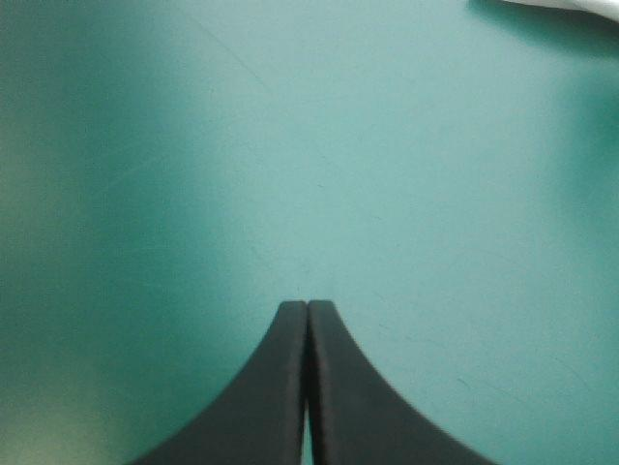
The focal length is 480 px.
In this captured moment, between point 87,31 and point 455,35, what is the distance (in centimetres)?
29.7

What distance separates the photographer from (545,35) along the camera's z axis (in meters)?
0.416

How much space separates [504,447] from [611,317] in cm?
12.1

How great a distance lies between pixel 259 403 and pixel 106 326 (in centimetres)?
26.2

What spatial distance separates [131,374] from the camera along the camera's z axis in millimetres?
296

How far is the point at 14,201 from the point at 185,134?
0.398 feet

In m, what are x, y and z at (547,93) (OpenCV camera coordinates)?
(0.199, -0.095, 0.396)

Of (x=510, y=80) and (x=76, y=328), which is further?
(x=510, y=80)

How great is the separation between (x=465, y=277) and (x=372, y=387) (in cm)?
27.8

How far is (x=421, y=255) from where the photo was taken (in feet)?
1.113

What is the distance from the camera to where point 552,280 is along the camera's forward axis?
1.123 ft

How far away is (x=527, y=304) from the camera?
0.335 meters

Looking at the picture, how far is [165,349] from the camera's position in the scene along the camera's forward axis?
0.302 metres

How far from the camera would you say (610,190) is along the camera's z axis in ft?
1.218

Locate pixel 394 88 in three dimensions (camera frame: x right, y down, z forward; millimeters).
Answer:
(71, -96, 384)

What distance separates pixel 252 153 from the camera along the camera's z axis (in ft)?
1.159

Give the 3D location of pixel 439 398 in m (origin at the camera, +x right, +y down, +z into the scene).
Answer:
(0.086, 0.122, 0.308)

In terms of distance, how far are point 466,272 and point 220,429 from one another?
0.984ft

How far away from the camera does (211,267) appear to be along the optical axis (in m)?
0.322

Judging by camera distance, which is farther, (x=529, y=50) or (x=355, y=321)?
(x=529, y=50)
